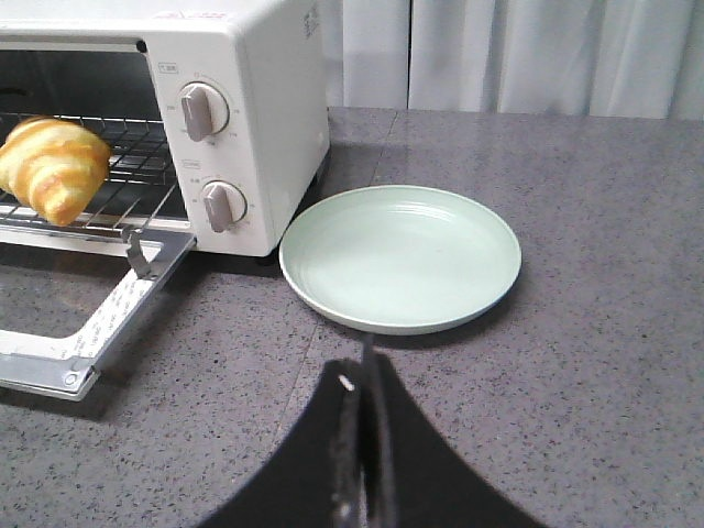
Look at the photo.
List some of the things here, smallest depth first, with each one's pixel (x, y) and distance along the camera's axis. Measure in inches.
1. white toaster oven: [211, 114], 14.5 in
2. croissant: [53, 167], 15.7 in
3. light green plate: [392, 259], 18.5 in

